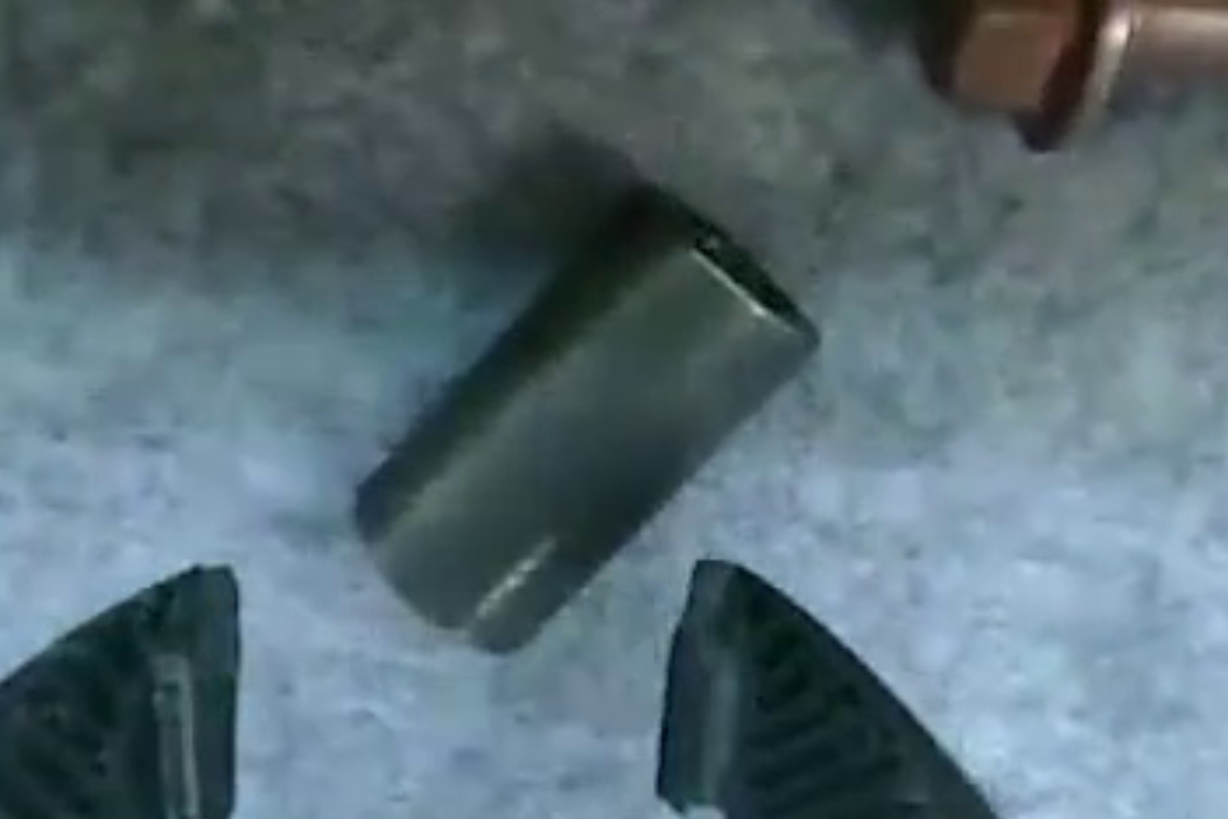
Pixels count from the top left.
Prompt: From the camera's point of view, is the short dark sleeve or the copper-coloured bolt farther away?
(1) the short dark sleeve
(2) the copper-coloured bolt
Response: (1) the short dark sleeve

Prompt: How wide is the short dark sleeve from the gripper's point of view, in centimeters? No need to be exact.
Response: 2cm

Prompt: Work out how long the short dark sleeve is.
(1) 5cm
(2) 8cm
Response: (1) 5cm

